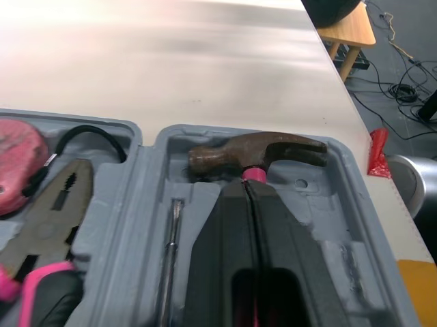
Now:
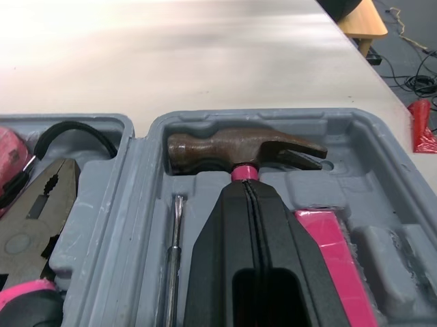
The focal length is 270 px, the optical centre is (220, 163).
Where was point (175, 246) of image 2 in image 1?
[172, 243]
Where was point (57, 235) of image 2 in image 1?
[77, 226]
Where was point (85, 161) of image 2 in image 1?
[98, 161]
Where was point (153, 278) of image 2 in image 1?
[155, 267]
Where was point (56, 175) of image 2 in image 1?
[74, 173]
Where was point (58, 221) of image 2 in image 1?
[77, 215]
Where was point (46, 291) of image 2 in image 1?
[70, 271]
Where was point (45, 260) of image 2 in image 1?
[68, 246]
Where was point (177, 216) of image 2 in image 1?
[175, 218]
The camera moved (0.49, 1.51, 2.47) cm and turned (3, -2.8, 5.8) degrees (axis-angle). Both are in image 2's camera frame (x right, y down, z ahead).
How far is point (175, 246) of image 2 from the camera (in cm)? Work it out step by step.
Match in image 1: (172, 243)
Lens distortion: small
With the camera's turn undone = (172, 243) rotated by (-3, 2.8, -5.8) degrees = (194, 262)
Shift in x = 194 - 175 = 19 px
Pixels from centre = 194 - 220 = -26 px
Depth = (focal length * move right - pixels from centre * move ahead) / shift = (270 * 0.49 - (-26) * 2.47) / 19 = (132.3 - (-64.22)) / 19 = 196.52 / 19 = 10.3 cm
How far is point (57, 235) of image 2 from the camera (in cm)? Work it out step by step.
Match in image 1: (77, 226)
Lens distortion: small
With the camera's turn undone = (77, 226) rotated by (-3, 2.8, -5.8) degrees = (99, 253)
Shift in x = 99 - 57 = 42 px
Pixels from centre = 99 - 220 = -121 px
Depth = (focal length * move right - pixels from centre * move ahead) / shift = (270 * 0.49 - (-121) * 2.47) / 42 = (132.3 - (-298.87)) / 42 = 431.17 / 42 = 10.3 cm
